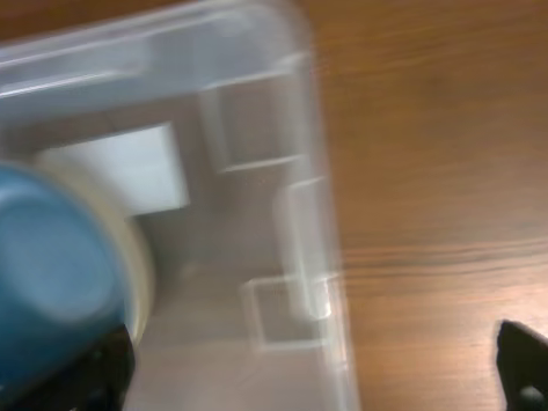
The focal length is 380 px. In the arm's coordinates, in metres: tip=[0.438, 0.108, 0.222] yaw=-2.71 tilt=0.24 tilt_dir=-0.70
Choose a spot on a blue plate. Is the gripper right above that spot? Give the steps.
Blue plate: pixel (33, 277)
Going straight down, the gripper lands at: (335, 192)
Offset right in the picture ≈ -0.269 m
Offset up in the picture ≈ -0.080 m
Picture right, in the arm's axes = (cos(yaw), sin(yaw)) = (cos(-2.71), sin(-2.71)) = (-0.908, -0.418)
Picture up, in the arm's axes = (-sin(yaw), cos(yaw)) = (0.418, -0.908)
Move = offset right * picture right + offset up * picture up = -0.269 * (-0.908, -0.418) + (-0.080) * (0.418, -0.908) = (0.211, 0.185) m
New position = tip + move = (0.438, 0.108) + (0.211, 0.185) = (0.649, 0.293) m
Distance to move = sqrt(0.211^2 + 0.185^2) = 0.281 m
Lined up (within 0.02 m)? 0.281 >= 0.02, so no
